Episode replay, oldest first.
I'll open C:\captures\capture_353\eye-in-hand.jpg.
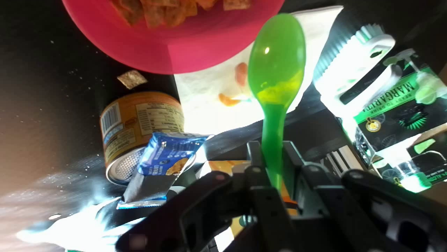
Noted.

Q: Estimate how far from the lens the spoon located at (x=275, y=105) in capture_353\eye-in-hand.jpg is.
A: Approximately 5.6 in.
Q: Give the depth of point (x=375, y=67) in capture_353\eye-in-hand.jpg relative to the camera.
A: Approximately 12.1 in.
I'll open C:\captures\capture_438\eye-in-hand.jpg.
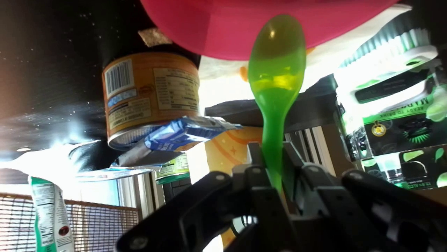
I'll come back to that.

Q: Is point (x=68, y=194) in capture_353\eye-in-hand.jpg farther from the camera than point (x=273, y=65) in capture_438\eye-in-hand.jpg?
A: Yes.
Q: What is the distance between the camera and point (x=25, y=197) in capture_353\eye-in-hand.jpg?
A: Approximately 13.3 in.
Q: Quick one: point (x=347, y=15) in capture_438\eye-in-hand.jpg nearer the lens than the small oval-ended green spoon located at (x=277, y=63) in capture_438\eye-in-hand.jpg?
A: No.
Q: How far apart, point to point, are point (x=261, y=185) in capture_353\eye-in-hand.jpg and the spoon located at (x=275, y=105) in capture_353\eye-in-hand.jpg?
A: Approximately 2.0 in.
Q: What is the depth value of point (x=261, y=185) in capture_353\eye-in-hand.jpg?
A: Approximately 4.2 in.
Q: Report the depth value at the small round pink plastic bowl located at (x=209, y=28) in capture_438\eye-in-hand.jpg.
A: Approximately 7.2 in.
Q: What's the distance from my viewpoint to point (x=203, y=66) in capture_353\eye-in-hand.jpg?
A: Approximately 9.3 in.
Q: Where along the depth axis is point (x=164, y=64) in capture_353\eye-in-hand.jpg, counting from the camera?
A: Approximately 8.6 in.
